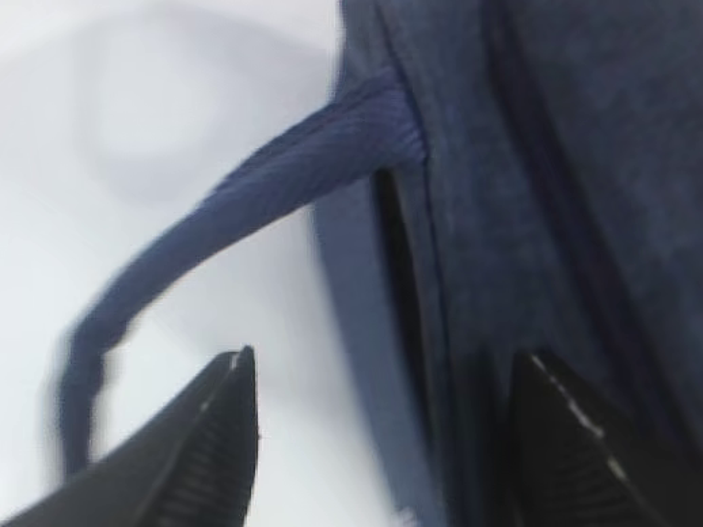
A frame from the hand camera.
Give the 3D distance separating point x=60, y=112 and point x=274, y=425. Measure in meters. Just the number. 0.188
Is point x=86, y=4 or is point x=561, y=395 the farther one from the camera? point x=86, y=4
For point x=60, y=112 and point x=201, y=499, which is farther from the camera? point x=60, y=112
